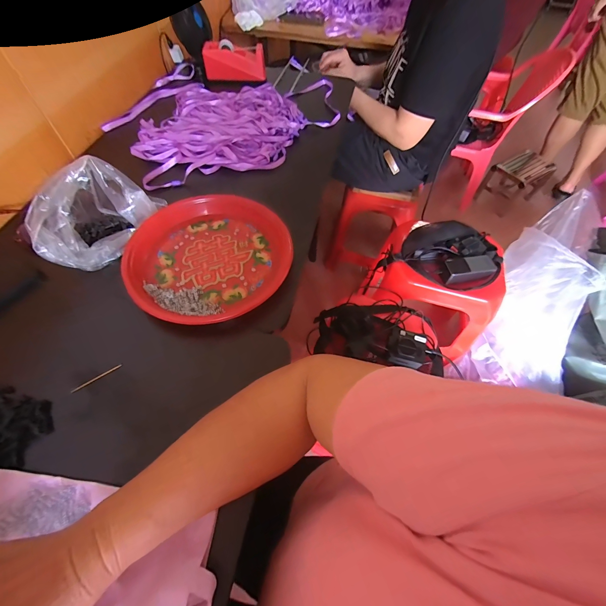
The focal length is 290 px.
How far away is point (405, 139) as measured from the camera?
31.51 inches

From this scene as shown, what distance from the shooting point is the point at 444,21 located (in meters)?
0.674

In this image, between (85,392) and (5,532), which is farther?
(85,392)

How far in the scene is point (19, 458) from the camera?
30.9cm

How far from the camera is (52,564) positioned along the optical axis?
0.205 meters

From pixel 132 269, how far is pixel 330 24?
3.884ft

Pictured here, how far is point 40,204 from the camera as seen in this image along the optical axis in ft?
1.238

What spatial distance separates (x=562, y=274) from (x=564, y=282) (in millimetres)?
71

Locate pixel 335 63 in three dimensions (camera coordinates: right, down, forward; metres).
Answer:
(0.101, -0.745, 0.914)

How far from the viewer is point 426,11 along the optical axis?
686mm

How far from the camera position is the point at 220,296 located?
0.420 meters

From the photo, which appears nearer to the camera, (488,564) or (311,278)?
(488,564)

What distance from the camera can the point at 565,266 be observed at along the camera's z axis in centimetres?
86.6

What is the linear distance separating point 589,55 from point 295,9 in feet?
4.208

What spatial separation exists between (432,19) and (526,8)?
1.060m

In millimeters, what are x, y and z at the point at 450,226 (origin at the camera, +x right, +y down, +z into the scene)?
(421, -217, 837)

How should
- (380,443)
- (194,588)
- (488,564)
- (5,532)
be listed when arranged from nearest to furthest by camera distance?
(488,564) < (380,443) < (194,588) < (5,532)

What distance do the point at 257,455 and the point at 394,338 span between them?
0.467 metres

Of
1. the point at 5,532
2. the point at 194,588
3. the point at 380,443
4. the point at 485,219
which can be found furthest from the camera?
the point at 485,219

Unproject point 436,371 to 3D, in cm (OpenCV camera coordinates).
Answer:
(30.7, 15.8, 67.6)

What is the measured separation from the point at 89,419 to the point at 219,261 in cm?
25.7

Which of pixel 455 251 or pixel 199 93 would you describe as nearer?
pixel 199 93

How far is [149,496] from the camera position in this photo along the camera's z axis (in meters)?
0.242
